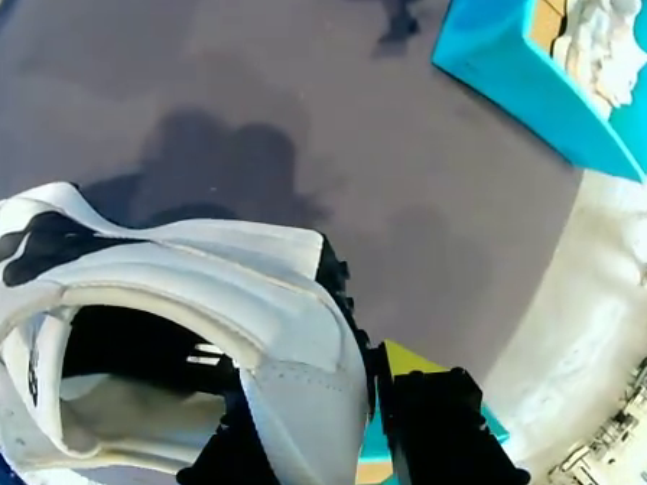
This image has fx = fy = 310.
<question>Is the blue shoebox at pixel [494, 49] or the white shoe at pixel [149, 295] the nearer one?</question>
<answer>The white shoe</answer>
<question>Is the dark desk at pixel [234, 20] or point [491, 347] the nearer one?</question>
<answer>The dark desk at pixel [234, 20]</answer>
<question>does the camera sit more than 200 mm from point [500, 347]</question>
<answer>Yes</answer>
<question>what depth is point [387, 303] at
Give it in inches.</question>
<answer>14.3 in</answer>
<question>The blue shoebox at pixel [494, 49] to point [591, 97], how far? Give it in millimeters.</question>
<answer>212 mm</answer>
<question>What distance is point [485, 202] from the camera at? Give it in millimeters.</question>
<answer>337 mm</answer>
